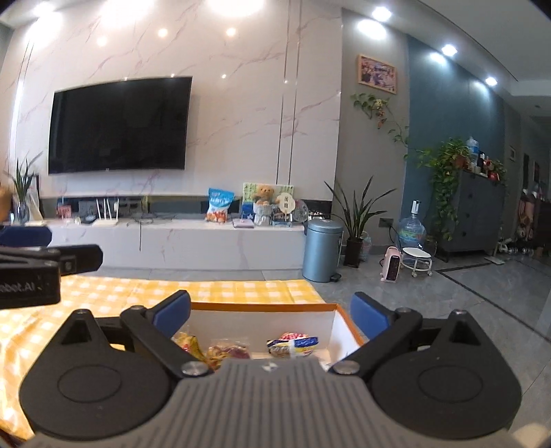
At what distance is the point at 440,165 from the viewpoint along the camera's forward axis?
202.6 cm

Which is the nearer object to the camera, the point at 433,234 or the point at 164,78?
the point at 164,78

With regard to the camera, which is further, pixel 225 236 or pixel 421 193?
pixel 421 193

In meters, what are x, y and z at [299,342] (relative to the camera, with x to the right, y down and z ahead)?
(0.044, 0.180, 0.399)

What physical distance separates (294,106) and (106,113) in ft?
4.655

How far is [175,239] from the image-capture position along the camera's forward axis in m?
1.650

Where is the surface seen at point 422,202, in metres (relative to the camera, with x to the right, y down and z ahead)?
(1.473, -0.301, 2.221)

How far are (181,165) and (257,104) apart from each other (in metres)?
0.708

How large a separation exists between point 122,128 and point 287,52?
1.367 m

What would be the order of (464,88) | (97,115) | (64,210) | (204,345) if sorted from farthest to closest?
(464,88) > (64,210) > (97,115) > (204,345)

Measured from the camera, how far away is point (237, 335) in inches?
17.26

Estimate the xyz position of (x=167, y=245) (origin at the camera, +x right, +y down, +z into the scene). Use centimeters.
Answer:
(-70.3, 8.7, 164.8)

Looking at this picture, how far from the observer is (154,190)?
1778mm

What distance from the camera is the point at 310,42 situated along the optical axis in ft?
5.429

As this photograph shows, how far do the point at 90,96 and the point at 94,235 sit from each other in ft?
3.478

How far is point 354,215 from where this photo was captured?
205.9 cm

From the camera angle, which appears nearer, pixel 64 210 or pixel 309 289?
pixel 309 289

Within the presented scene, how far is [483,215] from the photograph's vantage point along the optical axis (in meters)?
2.114

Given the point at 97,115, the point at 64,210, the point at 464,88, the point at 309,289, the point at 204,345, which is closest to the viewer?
the point at 204,345

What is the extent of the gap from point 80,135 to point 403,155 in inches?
107.01

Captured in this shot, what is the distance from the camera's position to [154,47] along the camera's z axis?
1439 millimetres

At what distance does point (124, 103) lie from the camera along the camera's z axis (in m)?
1.466

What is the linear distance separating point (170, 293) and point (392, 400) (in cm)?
68.3
